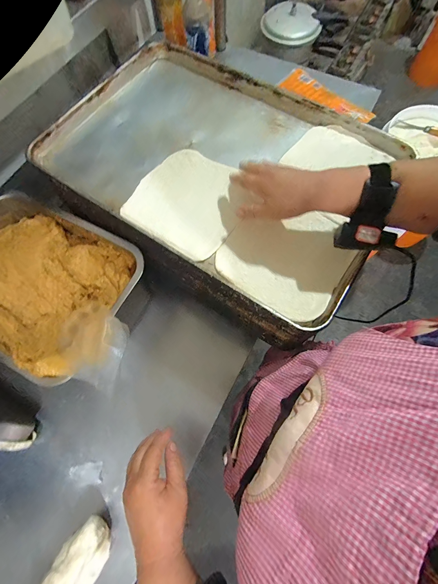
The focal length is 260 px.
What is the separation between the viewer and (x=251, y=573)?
0.684ft

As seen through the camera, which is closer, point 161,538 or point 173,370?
point 161,538

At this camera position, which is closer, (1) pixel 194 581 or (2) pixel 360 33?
(1) pixel 194 581

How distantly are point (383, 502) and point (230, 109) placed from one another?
0.623 metres

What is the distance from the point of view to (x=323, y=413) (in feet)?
0.773

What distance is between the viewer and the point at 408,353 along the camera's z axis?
21.9 cm

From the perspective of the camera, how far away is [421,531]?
0.465ft

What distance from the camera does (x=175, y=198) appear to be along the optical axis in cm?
47.1

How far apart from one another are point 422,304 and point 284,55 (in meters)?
1.505

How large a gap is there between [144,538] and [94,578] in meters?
0.240

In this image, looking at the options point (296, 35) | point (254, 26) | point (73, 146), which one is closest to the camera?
point (73, 146)

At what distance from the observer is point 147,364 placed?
1.835 ft

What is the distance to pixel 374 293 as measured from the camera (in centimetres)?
135.7

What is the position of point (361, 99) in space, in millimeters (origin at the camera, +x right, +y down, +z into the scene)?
(446, -602, 823)

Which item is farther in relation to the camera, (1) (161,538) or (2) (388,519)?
(1) (161,538)

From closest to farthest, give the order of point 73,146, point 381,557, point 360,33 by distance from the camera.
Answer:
point 381,557
point 73,146
point 360,33

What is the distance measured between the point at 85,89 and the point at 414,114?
1100 mm

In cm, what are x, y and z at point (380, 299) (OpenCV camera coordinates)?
(82.7, 3.7, 135.4)

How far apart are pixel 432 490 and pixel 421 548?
0.100 ft

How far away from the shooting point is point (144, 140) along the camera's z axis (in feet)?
1.713

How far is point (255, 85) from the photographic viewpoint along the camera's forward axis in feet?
1.739

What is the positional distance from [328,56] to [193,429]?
76.72 inches

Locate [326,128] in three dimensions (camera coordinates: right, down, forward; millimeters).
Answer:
(207, -316, 509)
